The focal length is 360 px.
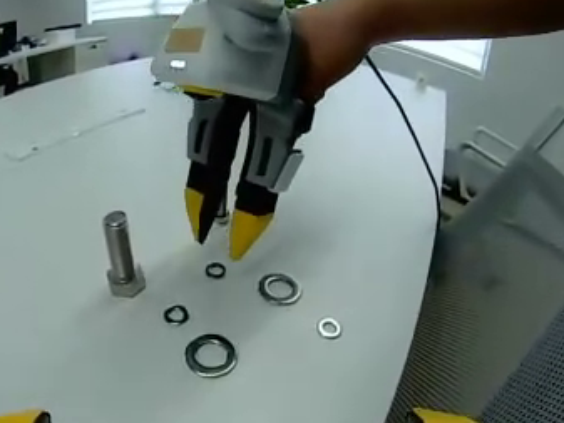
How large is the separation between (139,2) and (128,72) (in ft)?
10.145

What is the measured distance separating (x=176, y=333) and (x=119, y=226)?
86 mm

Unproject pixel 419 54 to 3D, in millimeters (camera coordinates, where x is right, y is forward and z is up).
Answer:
(1076, 2375, 1206)

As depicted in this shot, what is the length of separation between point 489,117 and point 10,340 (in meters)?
2.857

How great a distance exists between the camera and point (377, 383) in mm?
221

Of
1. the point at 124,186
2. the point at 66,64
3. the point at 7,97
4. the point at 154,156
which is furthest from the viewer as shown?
the point at 66,64

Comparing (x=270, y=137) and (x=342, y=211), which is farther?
(x=342, y=211)

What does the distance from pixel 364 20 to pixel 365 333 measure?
23.3cm

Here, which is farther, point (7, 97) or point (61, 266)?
point (7, 97)

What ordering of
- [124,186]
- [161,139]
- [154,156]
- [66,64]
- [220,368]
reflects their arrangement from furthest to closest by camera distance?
[66,64] → [161,139] → [154,156] → [124,186] → [220,368]

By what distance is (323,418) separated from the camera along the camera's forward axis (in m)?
0.192

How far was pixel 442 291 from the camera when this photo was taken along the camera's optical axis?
1.060 feet

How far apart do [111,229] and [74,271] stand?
81 mm

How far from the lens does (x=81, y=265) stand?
0.271 metres

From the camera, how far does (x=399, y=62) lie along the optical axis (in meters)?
2.477

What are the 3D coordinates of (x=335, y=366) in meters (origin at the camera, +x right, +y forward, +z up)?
(0.040, 0.228, -0.106)

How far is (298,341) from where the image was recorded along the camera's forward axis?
0.242 meters

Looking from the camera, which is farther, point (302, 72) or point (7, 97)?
point (7, 97)

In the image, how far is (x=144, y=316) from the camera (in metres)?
0.237

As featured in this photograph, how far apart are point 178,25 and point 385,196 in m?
0.363

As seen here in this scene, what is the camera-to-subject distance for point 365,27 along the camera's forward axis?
22.9 cm

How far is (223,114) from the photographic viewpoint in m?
0.249

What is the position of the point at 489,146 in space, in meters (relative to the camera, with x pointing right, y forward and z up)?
(1.279, 1.882, 0.433)
